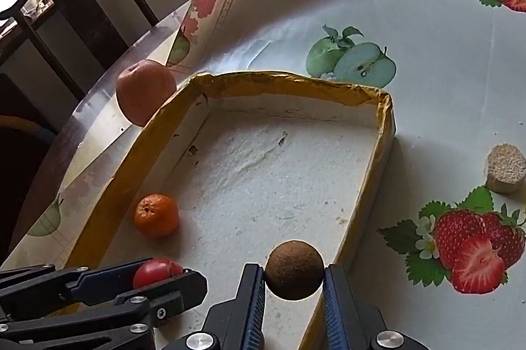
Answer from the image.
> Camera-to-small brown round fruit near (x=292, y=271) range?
11.7 centimeters from the camera.
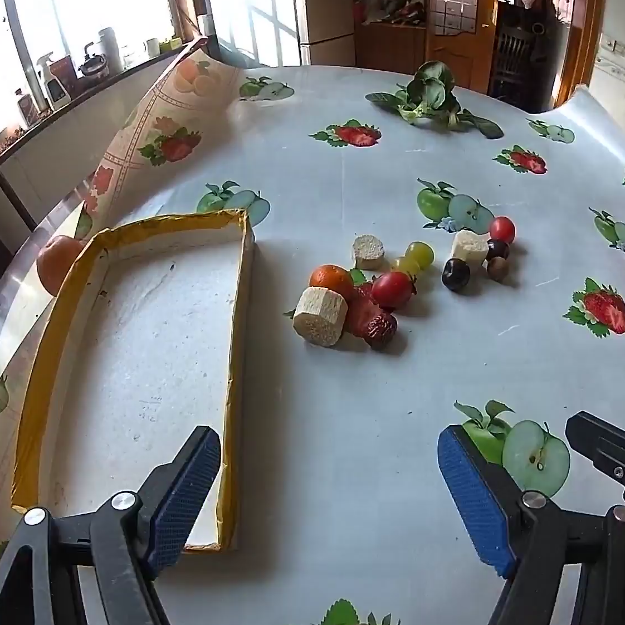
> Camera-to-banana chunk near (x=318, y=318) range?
24.8 centimeters from the camera.
